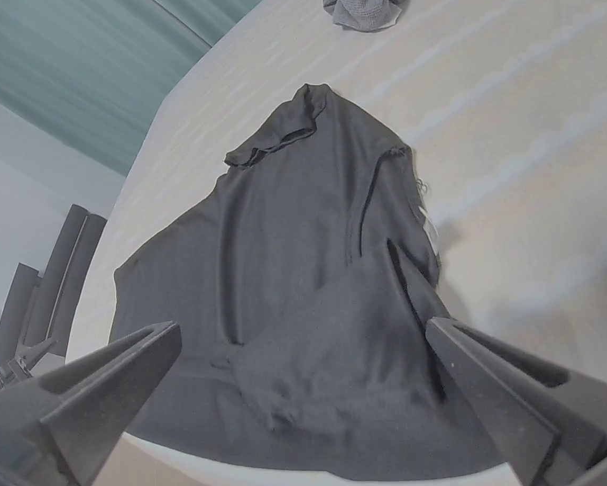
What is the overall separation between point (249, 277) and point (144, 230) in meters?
0.413

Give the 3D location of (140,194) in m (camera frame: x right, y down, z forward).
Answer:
(-0.467, -0.126, 0.704)

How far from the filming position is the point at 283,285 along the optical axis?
0.789 ft

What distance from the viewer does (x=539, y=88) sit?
143mm

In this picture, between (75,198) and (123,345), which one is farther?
(75,198)

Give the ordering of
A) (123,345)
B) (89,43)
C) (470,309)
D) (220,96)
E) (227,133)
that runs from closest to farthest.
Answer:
(123,345) < (470,309) < (227,133) < (220,96) < (89,43)

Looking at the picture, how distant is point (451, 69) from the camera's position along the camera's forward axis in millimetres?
199

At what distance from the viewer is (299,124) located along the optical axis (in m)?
0.284

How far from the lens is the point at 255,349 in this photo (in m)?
0.212

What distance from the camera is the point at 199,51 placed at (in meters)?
1.326

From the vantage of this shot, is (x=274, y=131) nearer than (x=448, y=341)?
No

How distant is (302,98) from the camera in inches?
11.66

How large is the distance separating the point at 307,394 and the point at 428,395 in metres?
0.075

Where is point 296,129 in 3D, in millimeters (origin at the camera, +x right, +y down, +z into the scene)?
(-7, -124, 284)

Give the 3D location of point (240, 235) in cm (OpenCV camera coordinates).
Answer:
(-7.1, -0.8, 30.4)

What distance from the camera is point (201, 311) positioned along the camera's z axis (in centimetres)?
30.7

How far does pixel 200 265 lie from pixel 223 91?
0.460 metres

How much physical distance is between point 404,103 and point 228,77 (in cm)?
56.7

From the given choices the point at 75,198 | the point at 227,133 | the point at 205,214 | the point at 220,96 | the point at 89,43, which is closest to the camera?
the point at 205,214

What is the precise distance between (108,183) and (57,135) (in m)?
0.654

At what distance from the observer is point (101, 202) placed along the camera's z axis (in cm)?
210.2

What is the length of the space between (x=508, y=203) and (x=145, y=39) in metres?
1.923

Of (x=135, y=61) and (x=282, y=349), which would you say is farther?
(x=135, y=61)
